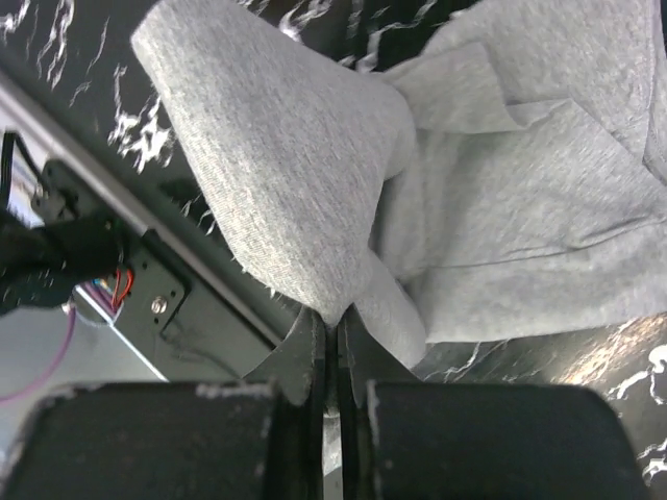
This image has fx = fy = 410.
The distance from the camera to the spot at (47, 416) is 32 mm.
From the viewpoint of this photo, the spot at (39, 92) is 399 mm away.
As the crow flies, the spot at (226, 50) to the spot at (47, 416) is 114 mm.
